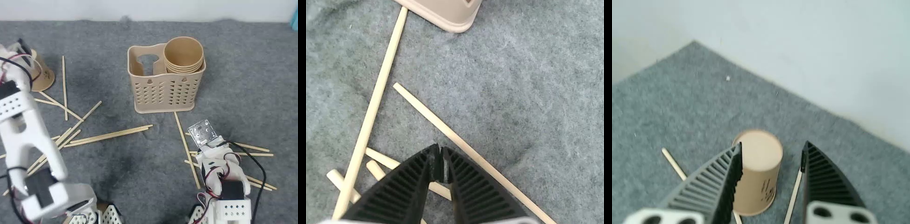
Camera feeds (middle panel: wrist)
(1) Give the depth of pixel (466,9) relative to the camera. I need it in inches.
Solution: roughly 6.2 in
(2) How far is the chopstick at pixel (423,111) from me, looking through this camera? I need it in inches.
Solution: roughly 6.2 in
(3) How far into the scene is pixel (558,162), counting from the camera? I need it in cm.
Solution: roughly 18.8 cm
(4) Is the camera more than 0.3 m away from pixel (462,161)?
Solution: nope
